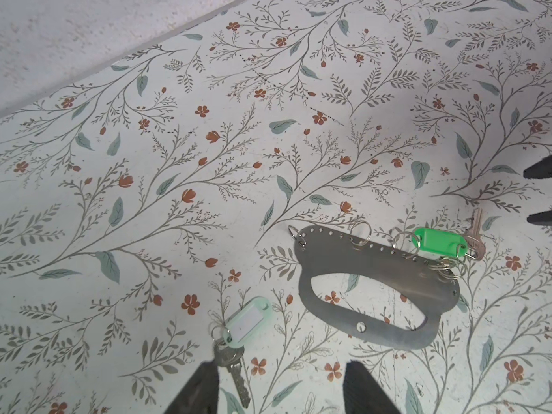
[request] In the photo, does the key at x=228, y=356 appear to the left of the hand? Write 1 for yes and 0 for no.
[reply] 1
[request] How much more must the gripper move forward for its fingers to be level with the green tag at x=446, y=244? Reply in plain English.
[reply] 0.154 m along the approach axis.
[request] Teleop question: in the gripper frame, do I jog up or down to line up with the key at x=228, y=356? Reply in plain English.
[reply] In the tool frame, the vertical direction toward the key at x=228, y=356 is down.
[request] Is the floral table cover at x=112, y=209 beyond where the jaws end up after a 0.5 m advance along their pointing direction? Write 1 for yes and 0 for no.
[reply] 0
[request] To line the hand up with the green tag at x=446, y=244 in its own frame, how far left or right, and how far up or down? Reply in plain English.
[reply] Aligning the claw with the green tag at x=446, y=244 in the tool frame takes 0.161 m to the right and 0.041 m down.
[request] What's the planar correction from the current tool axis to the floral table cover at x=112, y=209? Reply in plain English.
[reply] The gripper should go 0.173 m to the left and 0.025 m down.
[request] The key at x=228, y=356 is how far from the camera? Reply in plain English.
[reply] Around 0.225 m.
